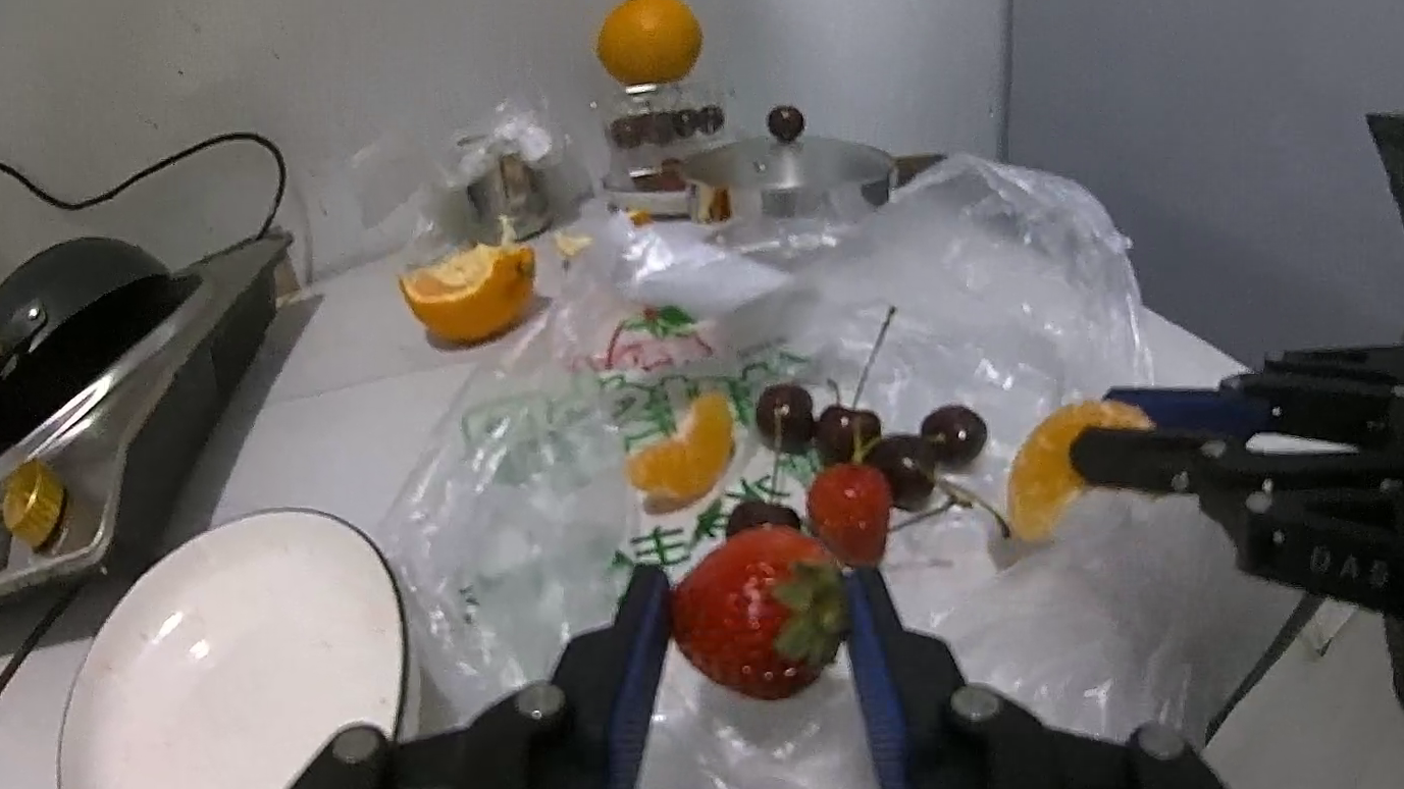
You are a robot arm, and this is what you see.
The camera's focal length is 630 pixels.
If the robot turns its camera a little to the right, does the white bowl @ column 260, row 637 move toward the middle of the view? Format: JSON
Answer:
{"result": "no"}
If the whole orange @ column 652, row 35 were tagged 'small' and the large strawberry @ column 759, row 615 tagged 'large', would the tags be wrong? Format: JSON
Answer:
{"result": "yes"}
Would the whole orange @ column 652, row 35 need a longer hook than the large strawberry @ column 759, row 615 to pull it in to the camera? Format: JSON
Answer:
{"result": "yes"}
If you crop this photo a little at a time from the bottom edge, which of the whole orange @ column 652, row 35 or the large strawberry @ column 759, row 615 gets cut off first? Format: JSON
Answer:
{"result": "the large strawberry"}
